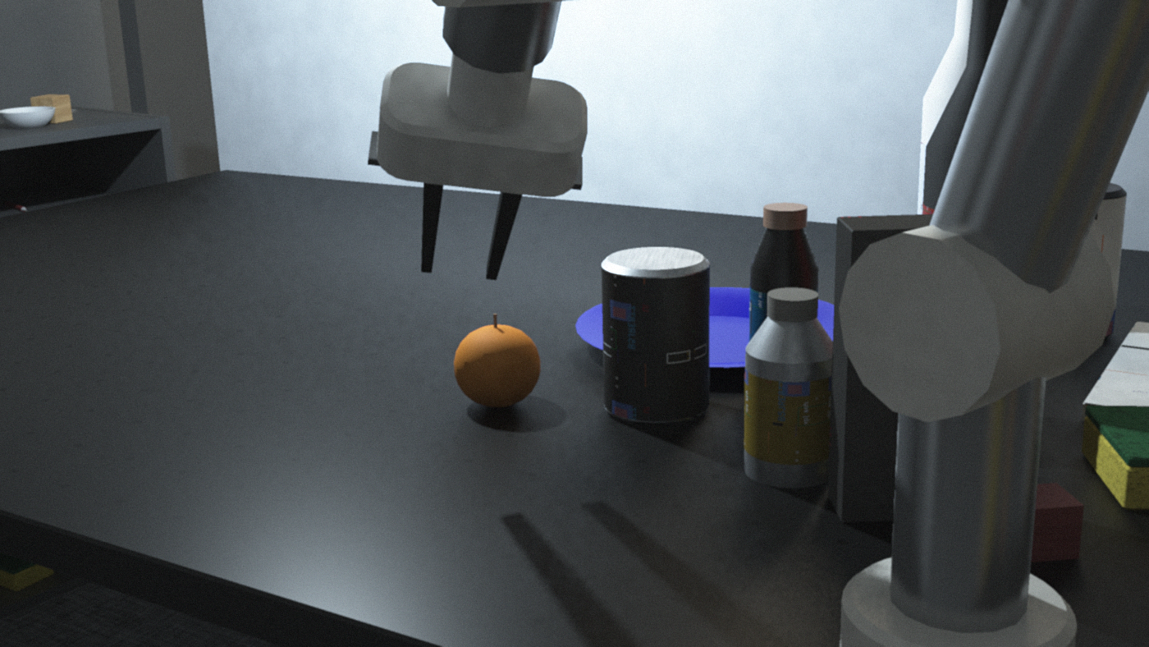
Relative to the camera, the spot at (962, 574) sits at a depth of 53 cm.
Relative to the camera, the spot at (905, 511) sits at a depth of 54 cm.
Relative to the camera, the spot at (102, 53) sits at a depth of 413 cm.
